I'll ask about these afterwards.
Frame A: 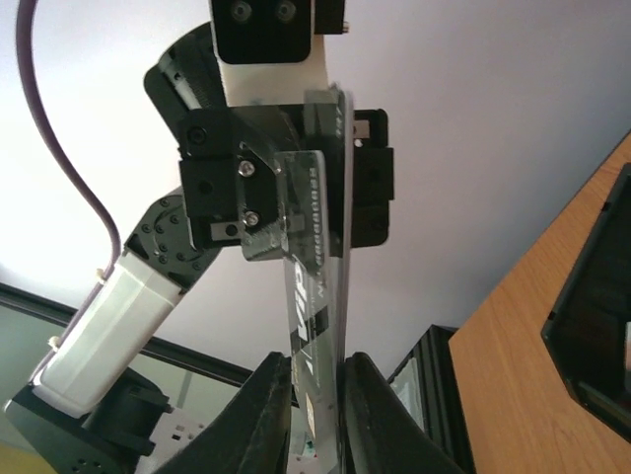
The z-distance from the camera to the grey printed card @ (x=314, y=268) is 0.080 m.
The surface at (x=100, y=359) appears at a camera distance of 0.324 m.
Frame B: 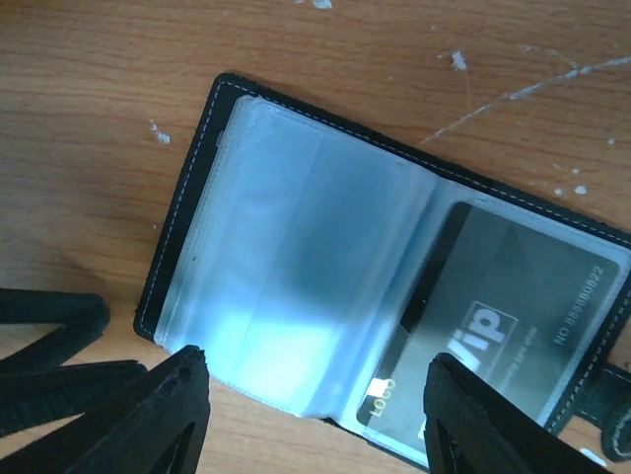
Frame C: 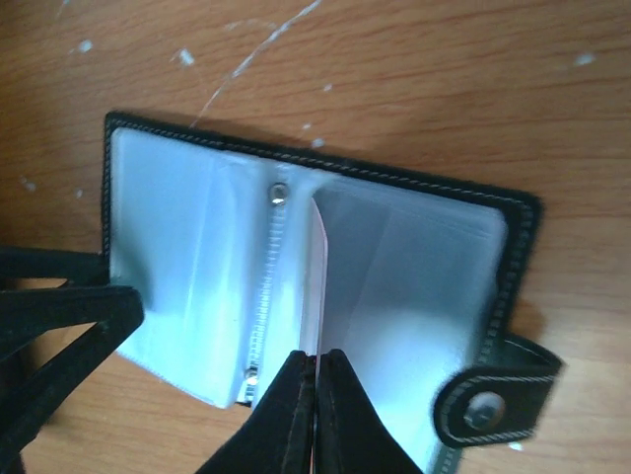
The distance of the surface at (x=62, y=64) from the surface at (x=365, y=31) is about 0.126 m.
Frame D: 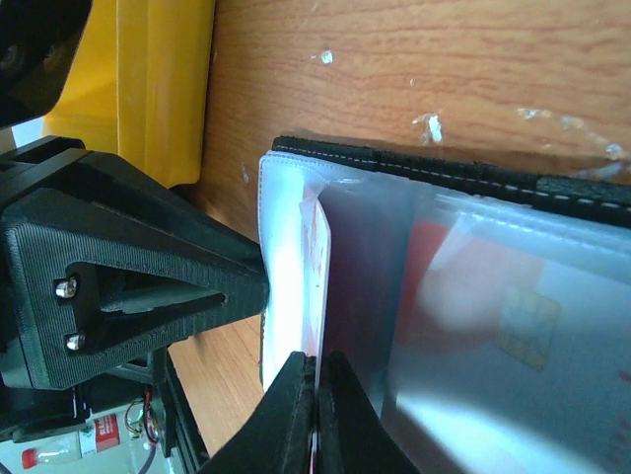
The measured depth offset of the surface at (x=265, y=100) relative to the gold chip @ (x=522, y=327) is 0.091 m.
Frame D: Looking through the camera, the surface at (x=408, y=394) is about 0.084 m away.
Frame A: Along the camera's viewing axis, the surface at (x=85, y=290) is 0.731 m out.
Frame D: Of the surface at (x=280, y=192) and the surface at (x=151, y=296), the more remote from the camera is the surface at (x=151, y=296).
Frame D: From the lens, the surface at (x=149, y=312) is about 0.140 m away.
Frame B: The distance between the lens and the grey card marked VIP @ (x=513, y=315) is 0.124 m.
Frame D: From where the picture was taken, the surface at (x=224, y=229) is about 0.149 m away.
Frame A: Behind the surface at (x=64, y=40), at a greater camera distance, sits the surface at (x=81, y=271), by 0.229 m.
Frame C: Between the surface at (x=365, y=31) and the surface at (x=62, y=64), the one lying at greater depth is the surface at (x=62, y=64).
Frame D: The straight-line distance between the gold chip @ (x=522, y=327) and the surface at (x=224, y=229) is 0.113 m.
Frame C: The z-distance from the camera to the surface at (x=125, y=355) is 0.165 m.
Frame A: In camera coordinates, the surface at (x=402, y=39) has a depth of 0.435 m.
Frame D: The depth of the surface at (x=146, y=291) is 0.153 m.
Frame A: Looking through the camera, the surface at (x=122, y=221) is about 0.616 m away.
